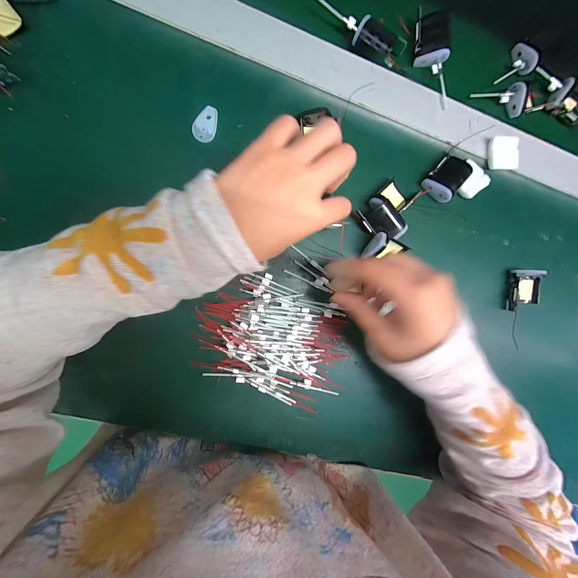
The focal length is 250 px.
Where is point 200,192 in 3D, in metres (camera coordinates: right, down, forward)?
(-0.050, -0.055, 0.140)

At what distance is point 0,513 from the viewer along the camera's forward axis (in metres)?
0.14

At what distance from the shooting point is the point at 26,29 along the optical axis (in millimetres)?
223

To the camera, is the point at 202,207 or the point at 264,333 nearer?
the point at 202,207

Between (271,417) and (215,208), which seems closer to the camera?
(215,208)

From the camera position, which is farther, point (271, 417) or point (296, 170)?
point (271, 417)

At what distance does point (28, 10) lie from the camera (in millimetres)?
222

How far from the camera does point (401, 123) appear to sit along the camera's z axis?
11.15 inches

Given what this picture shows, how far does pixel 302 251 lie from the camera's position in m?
0.27

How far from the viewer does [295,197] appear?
0.516ft

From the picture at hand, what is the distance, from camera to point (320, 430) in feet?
0.94

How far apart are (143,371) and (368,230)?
284 millimetres

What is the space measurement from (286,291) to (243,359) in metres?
0.08

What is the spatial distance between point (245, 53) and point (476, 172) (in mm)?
285

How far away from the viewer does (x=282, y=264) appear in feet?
0.89

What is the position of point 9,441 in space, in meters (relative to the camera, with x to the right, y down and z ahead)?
(-0.171, 0.093, 0.151)

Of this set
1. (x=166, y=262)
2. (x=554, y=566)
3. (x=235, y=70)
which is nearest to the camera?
(x=166, y=262)

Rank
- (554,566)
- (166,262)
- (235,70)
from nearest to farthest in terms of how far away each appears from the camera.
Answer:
(166,262), (554,566), (235,70)

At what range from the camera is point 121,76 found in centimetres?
23.6

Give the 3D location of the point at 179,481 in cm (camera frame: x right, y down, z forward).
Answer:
(-9.4, 16.6, 21.5)

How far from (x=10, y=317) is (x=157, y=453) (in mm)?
183

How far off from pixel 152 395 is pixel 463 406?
0.28 meters

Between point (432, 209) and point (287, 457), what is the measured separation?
0.35 m
